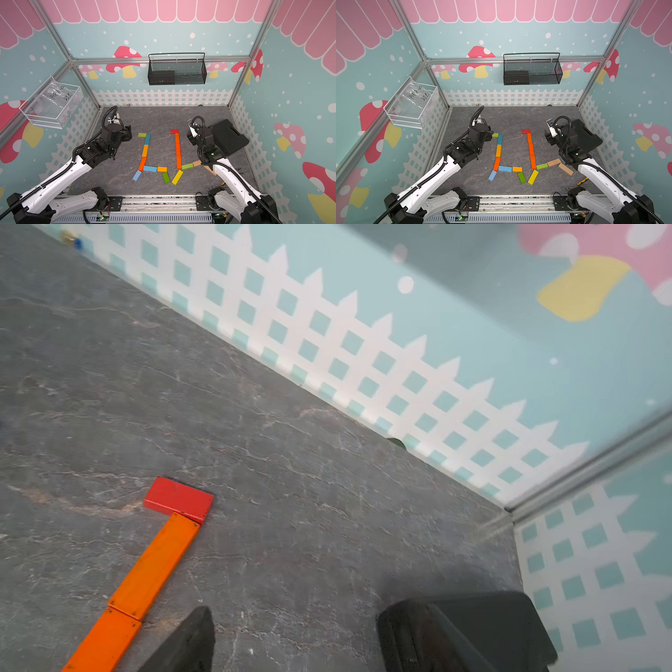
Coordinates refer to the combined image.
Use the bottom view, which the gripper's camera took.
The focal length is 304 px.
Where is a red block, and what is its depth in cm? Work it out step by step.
Location: (178, 499)
Edge pixels: (149, 490), (208, 511)
Size in pixels = √((208 - 149)² + (511 - 490)²) = 63 px
Actual size ≈ 6.3 cm
Distance from the camera = focal length · actual size / size in pixels = 304 · 6.3 / 63 = 30.4 cm
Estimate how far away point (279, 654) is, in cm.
28.6
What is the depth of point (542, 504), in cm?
55.1
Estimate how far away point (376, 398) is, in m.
0.555
